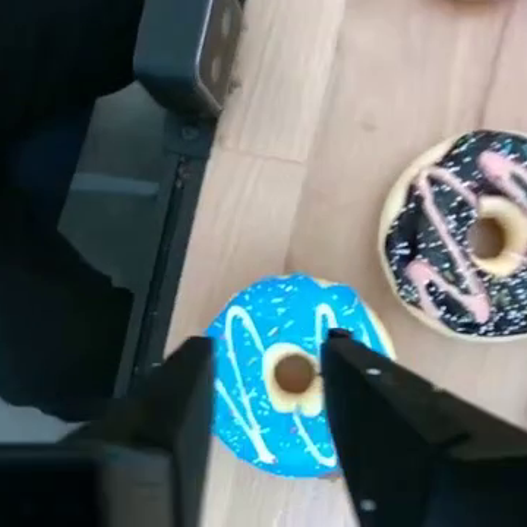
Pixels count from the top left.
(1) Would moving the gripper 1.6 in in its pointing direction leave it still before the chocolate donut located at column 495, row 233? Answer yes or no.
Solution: yes
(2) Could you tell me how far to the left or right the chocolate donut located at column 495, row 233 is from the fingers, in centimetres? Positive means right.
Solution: +9.9
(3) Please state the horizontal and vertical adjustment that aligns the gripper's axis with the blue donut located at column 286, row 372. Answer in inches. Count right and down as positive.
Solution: (+0.6, +2.1)
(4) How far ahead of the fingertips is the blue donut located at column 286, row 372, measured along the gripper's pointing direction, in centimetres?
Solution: 7.2
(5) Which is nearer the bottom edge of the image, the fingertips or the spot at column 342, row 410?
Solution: the spot at column 342, row 410
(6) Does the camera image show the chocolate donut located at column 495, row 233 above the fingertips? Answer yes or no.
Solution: yes
